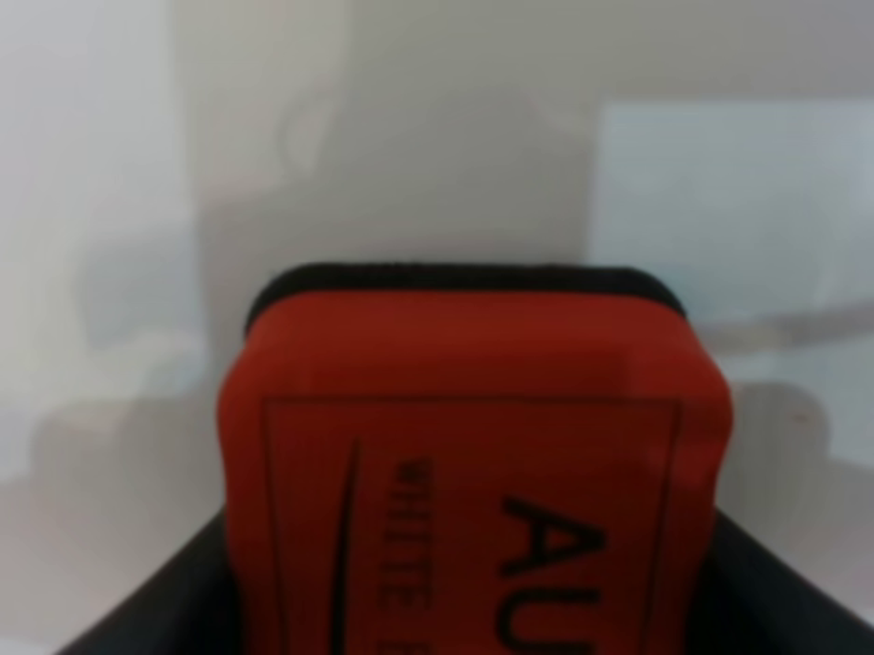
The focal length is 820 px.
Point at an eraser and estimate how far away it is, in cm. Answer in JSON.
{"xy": [471, 506], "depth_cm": 9.3}
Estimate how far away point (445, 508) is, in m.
0.093
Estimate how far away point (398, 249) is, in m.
0.108
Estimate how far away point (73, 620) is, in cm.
13.6
